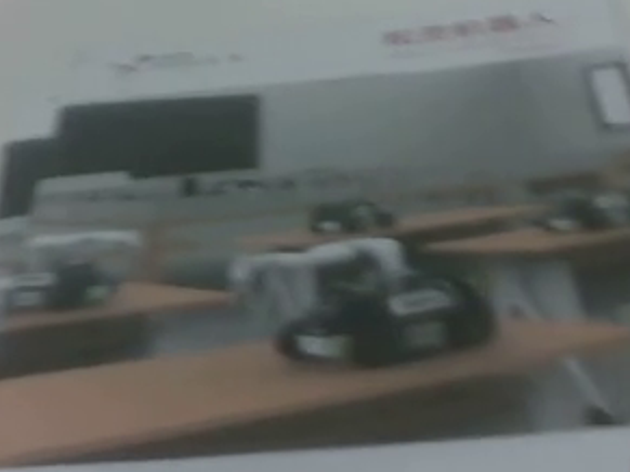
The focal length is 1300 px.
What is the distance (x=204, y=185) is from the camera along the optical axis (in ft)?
1.522

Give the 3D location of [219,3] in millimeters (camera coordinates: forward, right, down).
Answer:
(581, -43, -105)

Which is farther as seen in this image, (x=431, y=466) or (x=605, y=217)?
(x=605, y=217)

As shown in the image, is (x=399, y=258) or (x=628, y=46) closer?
(x=399, y=258)

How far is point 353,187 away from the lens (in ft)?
1.483

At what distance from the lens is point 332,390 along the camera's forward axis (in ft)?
1.223

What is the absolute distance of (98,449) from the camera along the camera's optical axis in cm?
36.4

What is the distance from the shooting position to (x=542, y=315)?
1.276 feet

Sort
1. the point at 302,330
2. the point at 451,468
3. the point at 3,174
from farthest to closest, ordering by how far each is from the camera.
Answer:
the point at 3,174
the point at 302,330
the point at 451,468

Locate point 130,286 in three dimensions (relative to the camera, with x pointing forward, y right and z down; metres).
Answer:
(0.421, -0.059, 0.017)

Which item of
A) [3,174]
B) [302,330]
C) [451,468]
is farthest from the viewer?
[3,174]

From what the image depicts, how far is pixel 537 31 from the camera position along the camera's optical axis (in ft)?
1.728

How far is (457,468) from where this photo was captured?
0.345m

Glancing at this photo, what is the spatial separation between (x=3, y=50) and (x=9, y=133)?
0.074 meters

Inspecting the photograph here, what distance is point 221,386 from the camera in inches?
14.93

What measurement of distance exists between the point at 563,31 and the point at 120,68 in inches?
7.13

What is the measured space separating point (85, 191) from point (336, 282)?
0.367 feet

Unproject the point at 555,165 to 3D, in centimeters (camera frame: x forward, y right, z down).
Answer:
(45.0, 8.1, -2.4)

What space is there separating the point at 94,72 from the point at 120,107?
35 mm

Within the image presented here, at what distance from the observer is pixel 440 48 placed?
20.64 inches

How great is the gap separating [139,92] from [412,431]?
22.4 cm

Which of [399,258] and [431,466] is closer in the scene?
[431,466]

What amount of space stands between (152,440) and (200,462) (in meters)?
0.017
